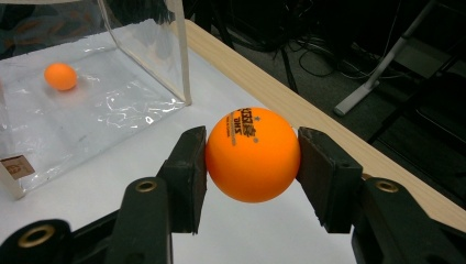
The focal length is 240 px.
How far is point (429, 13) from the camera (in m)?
1.141
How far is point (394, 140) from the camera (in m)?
1.306
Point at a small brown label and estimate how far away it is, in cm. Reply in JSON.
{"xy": [17, 165], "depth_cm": 24.4}
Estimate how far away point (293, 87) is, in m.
1.462
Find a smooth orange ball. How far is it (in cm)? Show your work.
Pixel: (60, 76)
Endpoints: (60, 63), (60, 89)
Apparent span = 89 - 63 = 26 px
Physical span ≈ 3.9 cm
Distance = focal length × physical span / apparent span = 240 × 3.9 / 26 = 36.0 cm
